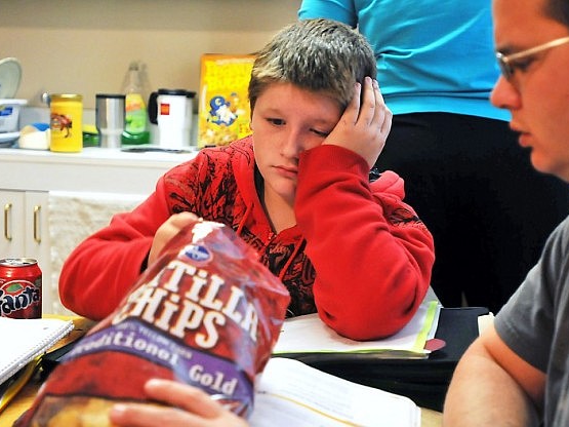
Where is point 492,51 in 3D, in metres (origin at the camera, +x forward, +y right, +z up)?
(1.69, 0.43, 0.33)

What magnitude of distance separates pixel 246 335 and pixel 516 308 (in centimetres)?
39

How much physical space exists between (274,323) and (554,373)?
0.30 m

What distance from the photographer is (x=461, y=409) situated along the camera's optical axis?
35.7 inches

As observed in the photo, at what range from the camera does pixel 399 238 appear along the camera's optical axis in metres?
1.34

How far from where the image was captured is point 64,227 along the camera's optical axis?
110 inches

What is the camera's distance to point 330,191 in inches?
49.6

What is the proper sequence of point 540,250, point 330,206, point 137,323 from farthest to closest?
point 540,250 > point 330,206 > point 137,323

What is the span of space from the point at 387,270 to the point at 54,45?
2451 mm

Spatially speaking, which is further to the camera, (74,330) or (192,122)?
(192,122)

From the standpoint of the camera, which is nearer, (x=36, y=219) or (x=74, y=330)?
(x=74, y=330)

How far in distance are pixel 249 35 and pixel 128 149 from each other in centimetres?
65

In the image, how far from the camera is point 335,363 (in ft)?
3.39

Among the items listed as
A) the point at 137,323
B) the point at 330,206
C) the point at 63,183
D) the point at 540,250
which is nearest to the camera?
the point at 137,323

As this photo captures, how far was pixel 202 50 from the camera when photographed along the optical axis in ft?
10.5

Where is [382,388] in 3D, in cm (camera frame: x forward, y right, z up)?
(102, 12, -22)

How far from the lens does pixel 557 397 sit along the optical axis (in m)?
0.83

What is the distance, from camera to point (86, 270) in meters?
1.32

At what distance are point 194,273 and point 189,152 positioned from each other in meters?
2.25

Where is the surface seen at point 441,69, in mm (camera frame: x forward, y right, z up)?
(1698, 324, 297)

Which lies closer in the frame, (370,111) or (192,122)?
(370,111)

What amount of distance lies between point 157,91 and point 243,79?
358mm

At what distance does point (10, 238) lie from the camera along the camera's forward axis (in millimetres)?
2871
